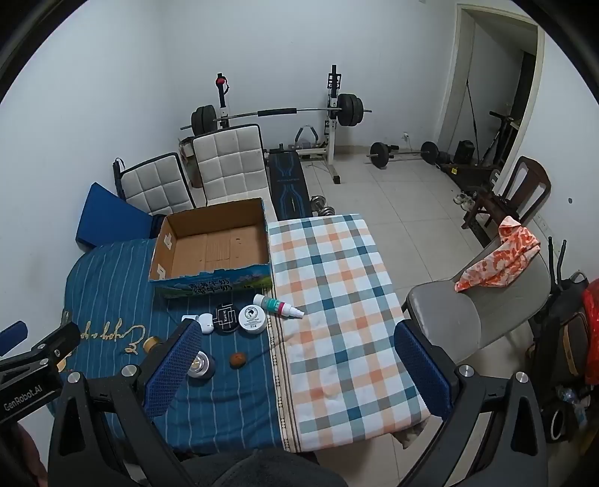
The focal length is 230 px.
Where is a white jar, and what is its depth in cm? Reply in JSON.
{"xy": [252, 318], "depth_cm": 54.5}
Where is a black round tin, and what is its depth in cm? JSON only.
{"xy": [227, 318], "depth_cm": 55.6}
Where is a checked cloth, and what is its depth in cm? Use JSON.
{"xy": [337, 299], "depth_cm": 60.4}
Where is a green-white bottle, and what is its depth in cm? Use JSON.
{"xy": [279, 306], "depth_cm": 57.4}
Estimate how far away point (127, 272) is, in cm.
64.7
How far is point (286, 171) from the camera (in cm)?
192.3
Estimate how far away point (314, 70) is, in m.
1.663
